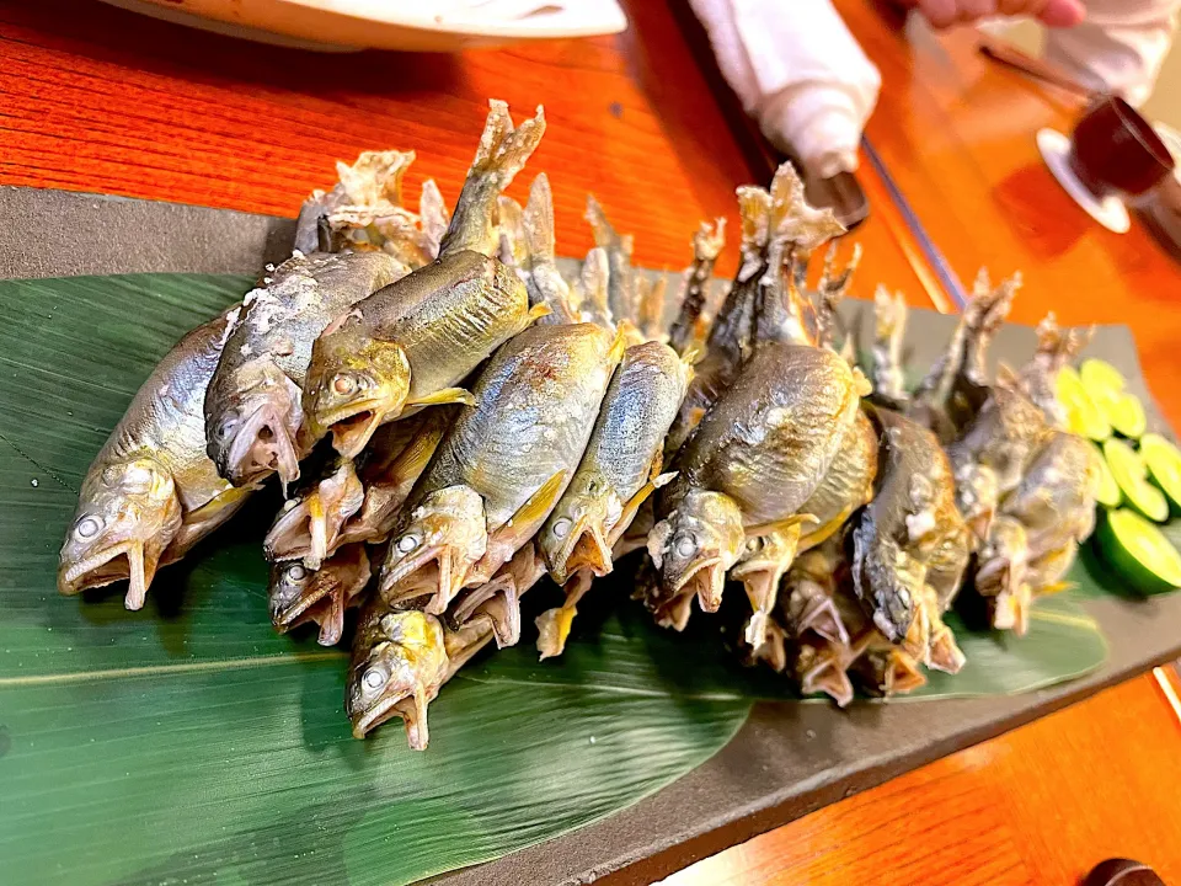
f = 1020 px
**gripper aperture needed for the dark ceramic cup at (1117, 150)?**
0.065 meters.

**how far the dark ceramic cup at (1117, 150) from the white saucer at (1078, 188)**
0.045 meters.

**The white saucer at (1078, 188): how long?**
0.093 meters.

